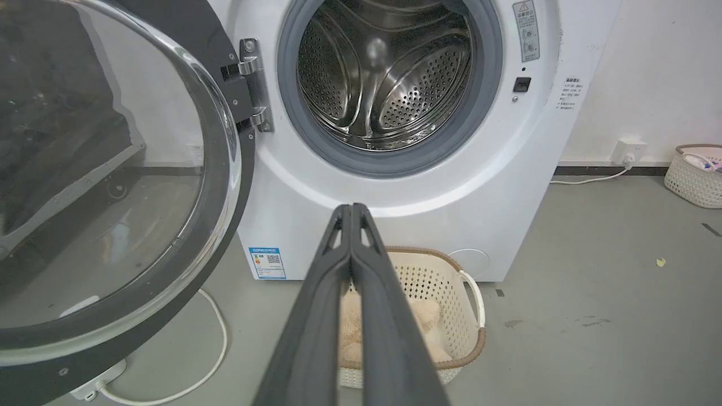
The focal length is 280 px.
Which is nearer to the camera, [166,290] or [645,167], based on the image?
[166,290]

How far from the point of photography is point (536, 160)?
46.5 cm

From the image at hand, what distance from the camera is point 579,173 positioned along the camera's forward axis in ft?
3.59

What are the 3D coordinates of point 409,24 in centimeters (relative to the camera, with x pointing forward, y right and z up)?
(65.8, 12.1, 42.0)

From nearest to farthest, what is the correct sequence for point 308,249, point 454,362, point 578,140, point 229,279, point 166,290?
point 166,290 < point 454,362 < point 308,249 < point 229,279 < point 578,140

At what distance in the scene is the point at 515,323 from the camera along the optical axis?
23.91 inches

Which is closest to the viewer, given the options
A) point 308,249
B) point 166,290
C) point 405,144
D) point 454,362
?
point 166,290

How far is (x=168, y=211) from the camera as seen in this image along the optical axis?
0.34 meters

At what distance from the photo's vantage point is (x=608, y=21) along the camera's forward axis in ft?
1.12

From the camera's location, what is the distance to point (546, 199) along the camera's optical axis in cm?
98.3

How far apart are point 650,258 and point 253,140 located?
107.7 cm

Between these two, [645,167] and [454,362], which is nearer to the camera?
[454,362]

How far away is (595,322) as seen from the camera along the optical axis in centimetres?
60.3

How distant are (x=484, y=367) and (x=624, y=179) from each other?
1075 mm

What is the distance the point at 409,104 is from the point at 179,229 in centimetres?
61.5

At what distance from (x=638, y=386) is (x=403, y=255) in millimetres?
514

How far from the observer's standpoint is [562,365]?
0.53 metres

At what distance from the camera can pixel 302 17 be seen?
374mm

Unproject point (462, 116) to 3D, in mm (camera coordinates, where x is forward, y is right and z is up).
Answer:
(458, 172, 136)

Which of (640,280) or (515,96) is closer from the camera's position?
(515,96)

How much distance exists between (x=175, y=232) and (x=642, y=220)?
1.29 meters

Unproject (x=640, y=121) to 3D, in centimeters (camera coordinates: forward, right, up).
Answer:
(97.0, 104.7, 28.5)

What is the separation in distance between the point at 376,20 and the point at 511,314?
0.77m
